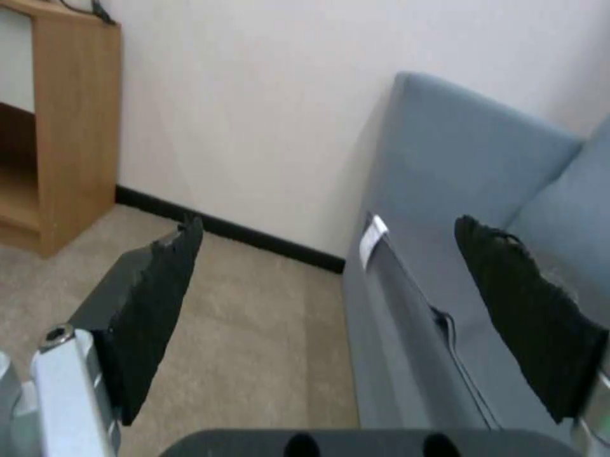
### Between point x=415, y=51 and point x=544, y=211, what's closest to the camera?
point x=544, y=211

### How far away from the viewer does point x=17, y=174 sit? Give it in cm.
approximately 86.1 centimeters

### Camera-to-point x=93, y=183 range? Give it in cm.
approximately 89.5 centimeters

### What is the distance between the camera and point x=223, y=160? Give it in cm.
approximately 102.5 centimeters

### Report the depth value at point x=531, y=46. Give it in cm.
approximately 92.4 centimeters

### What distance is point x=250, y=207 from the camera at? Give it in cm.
approximately 107.9 centimeters

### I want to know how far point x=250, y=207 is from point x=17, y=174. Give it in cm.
approximately 65.5 centimeters

